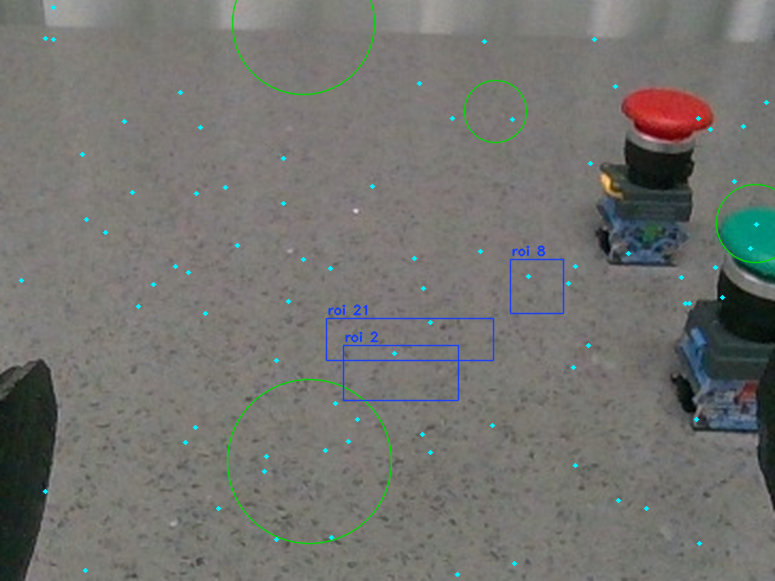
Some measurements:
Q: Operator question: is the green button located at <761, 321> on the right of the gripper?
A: yes
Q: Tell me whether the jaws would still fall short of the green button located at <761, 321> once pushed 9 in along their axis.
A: no
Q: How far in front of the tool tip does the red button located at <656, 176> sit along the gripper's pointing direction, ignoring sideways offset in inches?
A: approx. 10.0 in
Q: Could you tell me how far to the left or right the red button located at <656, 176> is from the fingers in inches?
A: 5.6 in right
